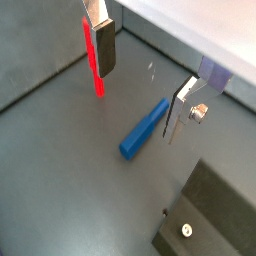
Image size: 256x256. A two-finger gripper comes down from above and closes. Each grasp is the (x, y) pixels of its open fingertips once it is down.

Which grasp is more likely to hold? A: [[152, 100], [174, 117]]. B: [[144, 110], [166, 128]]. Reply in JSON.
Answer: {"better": "B", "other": "off_balance"}

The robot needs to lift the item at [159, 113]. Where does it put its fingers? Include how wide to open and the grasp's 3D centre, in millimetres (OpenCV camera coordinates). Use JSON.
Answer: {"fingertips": [[138, 120], [157, 140]], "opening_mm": 39, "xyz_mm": [34, 1, 241]}

